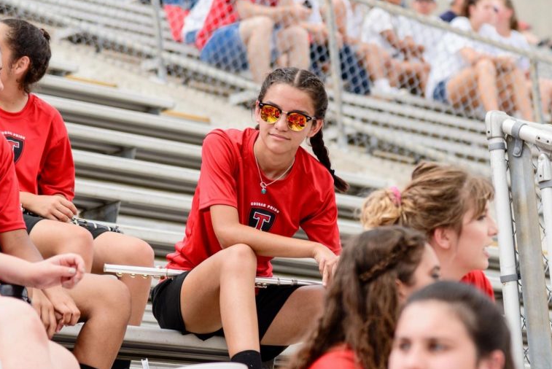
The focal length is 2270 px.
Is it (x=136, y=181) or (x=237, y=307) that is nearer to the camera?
(x=237, y=307)

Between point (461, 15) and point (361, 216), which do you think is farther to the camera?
point (461, 15)

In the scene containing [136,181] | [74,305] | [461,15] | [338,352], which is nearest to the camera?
[338,352]

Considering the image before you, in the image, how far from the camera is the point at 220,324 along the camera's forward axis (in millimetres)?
6256

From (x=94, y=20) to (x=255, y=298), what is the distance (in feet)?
20.9

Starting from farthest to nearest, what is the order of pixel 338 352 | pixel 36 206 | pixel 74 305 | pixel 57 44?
pixel 57 44
pixel 36 206
pixel 74 305
pixel 338 352

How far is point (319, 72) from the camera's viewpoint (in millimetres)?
11596

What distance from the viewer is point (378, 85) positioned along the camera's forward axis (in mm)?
12114

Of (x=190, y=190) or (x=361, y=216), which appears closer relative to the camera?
(x=361, y=216)

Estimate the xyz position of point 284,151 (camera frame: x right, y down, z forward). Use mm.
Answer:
(25, -95, 6520)

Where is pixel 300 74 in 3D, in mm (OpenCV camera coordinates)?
(72, -323, 6642)

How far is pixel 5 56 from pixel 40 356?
269 centimetres

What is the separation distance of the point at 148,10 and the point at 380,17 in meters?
1.42

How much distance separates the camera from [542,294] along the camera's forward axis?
18.8 ft

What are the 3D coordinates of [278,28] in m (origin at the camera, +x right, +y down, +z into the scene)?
(0.01, -0.78, 11.39)

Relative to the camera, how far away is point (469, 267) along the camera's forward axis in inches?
228

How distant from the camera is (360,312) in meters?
4.14

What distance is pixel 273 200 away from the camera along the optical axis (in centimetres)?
665

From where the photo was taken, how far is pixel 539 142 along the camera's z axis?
18.9 ft

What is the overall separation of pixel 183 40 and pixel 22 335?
7989mm

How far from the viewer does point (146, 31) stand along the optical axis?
12.5m

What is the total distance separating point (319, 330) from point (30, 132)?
2.78 meters

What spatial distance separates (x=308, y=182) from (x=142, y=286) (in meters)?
0.59
